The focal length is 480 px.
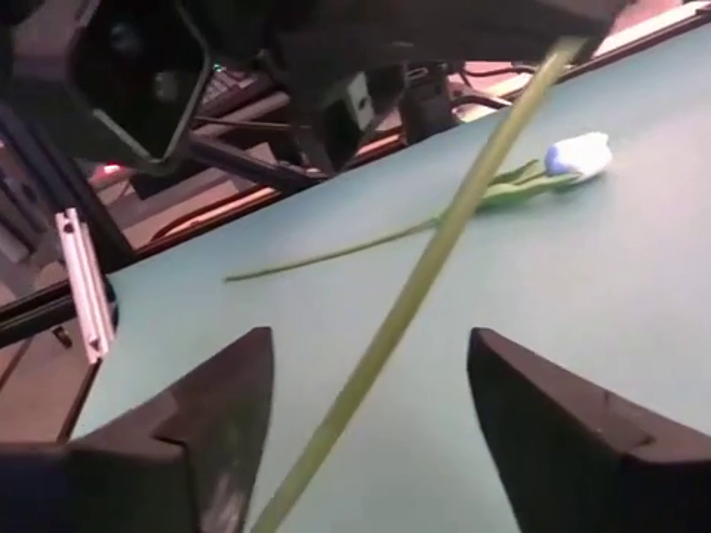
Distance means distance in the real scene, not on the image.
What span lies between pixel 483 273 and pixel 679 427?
0.874 feet

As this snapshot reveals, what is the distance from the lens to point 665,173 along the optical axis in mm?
353

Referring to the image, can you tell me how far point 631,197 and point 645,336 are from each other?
13.5 centimetres

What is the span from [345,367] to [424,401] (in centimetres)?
5.9

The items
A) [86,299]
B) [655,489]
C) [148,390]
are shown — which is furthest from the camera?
[86,299]

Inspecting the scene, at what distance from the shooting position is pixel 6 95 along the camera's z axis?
0.363 feet

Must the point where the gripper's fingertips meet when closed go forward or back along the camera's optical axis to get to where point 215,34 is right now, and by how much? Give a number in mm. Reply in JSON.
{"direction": "forward", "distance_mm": 26}

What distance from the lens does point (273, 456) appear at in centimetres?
25.7

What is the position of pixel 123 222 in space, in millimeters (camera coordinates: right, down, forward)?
(-248, -47, 498)

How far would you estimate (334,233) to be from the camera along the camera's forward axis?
1.408 feet

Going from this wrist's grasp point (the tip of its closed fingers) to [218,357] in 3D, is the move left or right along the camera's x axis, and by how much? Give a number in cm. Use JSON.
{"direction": "left", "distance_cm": 2.9}

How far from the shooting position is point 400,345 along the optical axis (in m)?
0.299

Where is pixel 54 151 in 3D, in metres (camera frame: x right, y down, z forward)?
(-0.279, -0.106, 0.425)

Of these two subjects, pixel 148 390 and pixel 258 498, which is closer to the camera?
pixel 258 498

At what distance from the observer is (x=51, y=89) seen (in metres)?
0.106

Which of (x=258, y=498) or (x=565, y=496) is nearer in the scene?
(x=565, y=496)

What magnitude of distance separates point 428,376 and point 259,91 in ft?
2.163

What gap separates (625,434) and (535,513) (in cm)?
2.5

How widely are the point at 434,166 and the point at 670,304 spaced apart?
0.249 metres

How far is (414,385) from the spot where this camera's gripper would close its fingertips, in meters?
0.168

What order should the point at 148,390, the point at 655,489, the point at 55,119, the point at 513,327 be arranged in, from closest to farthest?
the point at 655,489 < the point at 55,119 < the point at 513,327 < the point at 148,390

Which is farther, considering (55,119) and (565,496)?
(55,119)

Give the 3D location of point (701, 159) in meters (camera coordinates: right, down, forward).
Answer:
(0.244, -0.076, 0.352)

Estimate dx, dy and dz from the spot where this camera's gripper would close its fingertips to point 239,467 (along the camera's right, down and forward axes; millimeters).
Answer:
(-24, 15, -31)

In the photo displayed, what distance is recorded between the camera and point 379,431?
0.819 ft

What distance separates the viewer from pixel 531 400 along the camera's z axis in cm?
7.9

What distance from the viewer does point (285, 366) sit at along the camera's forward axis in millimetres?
316
